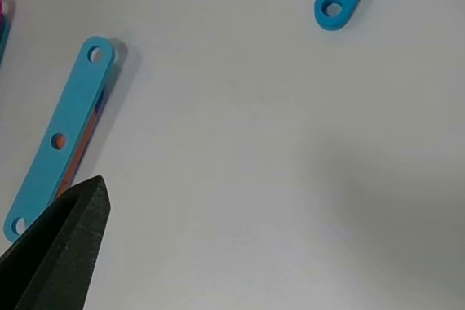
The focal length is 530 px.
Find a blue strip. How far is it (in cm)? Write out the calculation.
Location: (90, 73)
Edge pixels: (45, 134), (81, 150)
Span in pixels = √((81 - 45)² + (150 - 134)²) = 39 px
True span ≈ 2.1 cm
Distance = focal length · true span / span in pixels = 530 · 2.1 / 39 = 28.5 cm
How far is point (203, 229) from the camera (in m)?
0.270
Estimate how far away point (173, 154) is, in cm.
27.7
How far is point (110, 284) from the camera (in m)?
0.281
